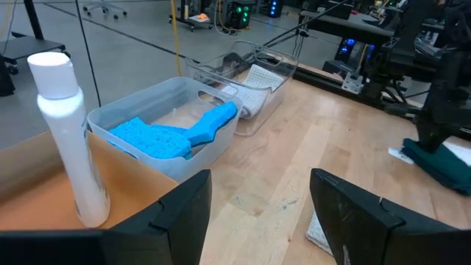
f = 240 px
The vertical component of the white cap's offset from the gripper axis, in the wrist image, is 0.044 metres up.
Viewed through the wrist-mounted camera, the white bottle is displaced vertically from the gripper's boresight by 0.014 metres up.
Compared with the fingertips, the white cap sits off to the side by 0.144 metres left.
